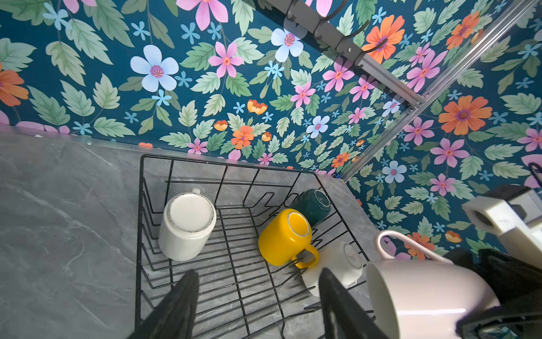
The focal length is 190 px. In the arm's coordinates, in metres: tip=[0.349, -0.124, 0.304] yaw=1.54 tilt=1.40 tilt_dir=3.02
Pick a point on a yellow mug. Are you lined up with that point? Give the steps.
Yellow mug: at (286, 236)
Spot straight below the gripper: below the picture
Gap right in the picture ≈ 0.137 m
Gap up in the picture ≈ 0.166 m
Picture right, in the arm's axes = (cos(yaw), sin(yaw)) = (cos(1.54), sin(1.54)) = (0.031, 1.000)
Picture up, in the arm's axes = (-sin(yaw), cos(yaw)) = (-1.000, 0.031)
Move = gap right * picture right + gap up * picture up = 0.137 * (0.031, 1.000) + 0.166 * (-1.000, 0.031) = (-0.162, 0.142) m
Target = tip + move = (0.349, -0.124) + (-0.162, 0.142) = (0.187, 0.018) m
Distance to move = sqrt((-0.162)^2 + 0.142^2) = 0.215 m
Lined up (within 0.02 m)? 0.215 >= 0.02, so no
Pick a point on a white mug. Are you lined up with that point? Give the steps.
White mug: at (189, 219)
Spot straight below the gripper: below the picture
Gap right in the picture ≈ -0.039 m
Gap up in the picture ≈ 0.147 m
Picture right, in the arm's axes = (cos(yaw), sin(yaw)) = (cos(1.54), sin(1.54)) = (0.031, 1.000)
Picture up, in the arm's axes = (-sin(yaw), cos(yaw)) = (-1.000, 0.031)
Move = gap right * picture right + gap up * picture up = -0.039 * (0.031, 1.000) + 0.147 * (-1.000, 0.031) = (-0.148, -0.034) m
Target = tip + move = (0.349, -0.124) + (-0.148, -0.034) = (0.201, -0.158) m
Distance to move = sqrt((-0.148)^2 + (-0.034)^2) = 0.152 m
Lined up (within 0.02 m)? 0.152 >= 0.02, so no
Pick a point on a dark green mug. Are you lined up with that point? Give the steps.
Dark green mug: at (311, 202)
Spot straight below the gripper: below the picture
Gap right in the picture ≈ 0.203 m
Gap up in the picture ≈ 0.257 m
Picture right, in the arm's axes = (cos(yaw), sin(yaw)) = (cos(1.54), sin(1.54)) = (0.031, 1.000)
Picture up, in the arm's axes = (-sin(yaw), cos(yaw)) = (-1.000, 0.031)
Move = gap right * picture right + gap up * picture up = 0.203 * (0.031, 1.000) + 0.257 * (-1.000, 0.031) = (-0.251, 0.211) m
Target = tip + move = (0.349, -0.124) + (-0.251, 0.211) = (0.098, 0.087) m
Distance to move = sqrt((-0.251)^2 + 0.211^2) = 0.328 m
Lined up (within 0.02 m)? 0.328 >= 0.02, so no
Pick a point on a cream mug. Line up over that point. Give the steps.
Cream mug: at (339, 256)
Spot straight below the gripper: below the picture
Gap right in the picture ≈ 0.244 m
Gap up in the picture ≈ 0.148 m
Picture right, in the arm's axes = (cos(yaw), sin(yaw)) = (cos(1.54), sin(1.54)) = (0.031, 1.000)
Picture up, in the arm's axes = (-sin(yaw), cos(yaw)) = (-1.000, 0.031)
Move = gap right * picture right + gap up * picture up = 0.244 * (0.031, 1.000) + 0.148 * (-1.000, 0.031) = (-0.140, 0.249) m
Target = tip + move = (0.349, -0.124) + (-0.140, 0.249) = (0.209, 0.125) m
Distance to move = sqrt((-0.140)^2 + 0.249^2) = 0.286 m
Lined up already (within 0.02 m)? 0.286 >= 0.02, so no
